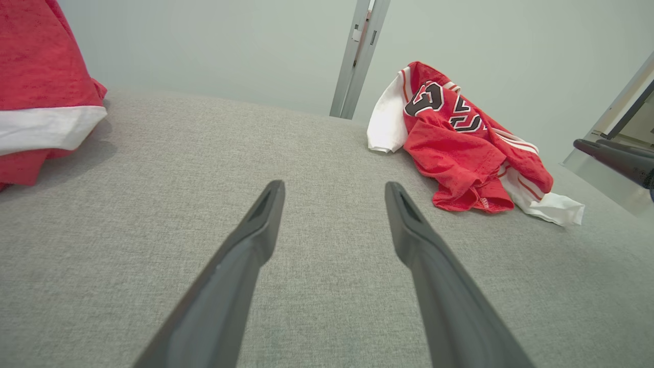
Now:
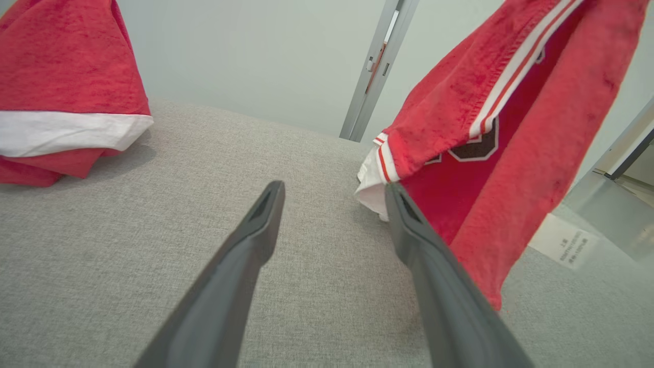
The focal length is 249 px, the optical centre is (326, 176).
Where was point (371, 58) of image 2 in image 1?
[356, 26]
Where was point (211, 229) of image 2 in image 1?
[180, 231]
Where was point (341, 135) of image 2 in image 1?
[331, 112]
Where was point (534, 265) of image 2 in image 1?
[543, 237]
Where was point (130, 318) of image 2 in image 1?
[86, 346]
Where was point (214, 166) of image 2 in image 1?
[184, 158]
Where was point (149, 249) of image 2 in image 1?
[108, 261]
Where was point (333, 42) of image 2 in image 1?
[314, 11]
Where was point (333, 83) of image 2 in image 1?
[317, 57]
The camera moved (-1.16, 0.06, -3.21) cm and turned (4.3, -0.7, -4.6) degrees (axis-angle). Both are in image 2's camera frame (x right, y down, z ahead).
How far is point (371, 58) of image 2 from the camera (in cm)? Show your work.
Same point in image 1: (356, 26)
Lens distortion: small
Corrected for the turn = (356, 26) rotated by (-4.3, 0.7, 4.6) degrees = (369, 53)
Disparity in y = 53 - 58 = -5 px, too small to triangulate
Estimated depth: about 69.5 cm
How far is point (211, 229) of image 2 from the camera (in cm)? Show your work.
Same point in image 1: (180, 231)
Lens distortion: small
Corrected for the turn = (180, 231) rotated by (-4.3, 0.7, 4.6) degrees = (177, 238)
Disparity in x = 177 - 211 = -34 px
Pixels from centre = 177 - 326 = -149 px
Depth = (focal length * move right - pixels from centre * move ahead) / disparity = (249 * (-1.16) - (-149) * (-3.21)) / (-34) = (-288.84 - 478.29) / (-34) = -767.13 / (-34) = 22.6 cm
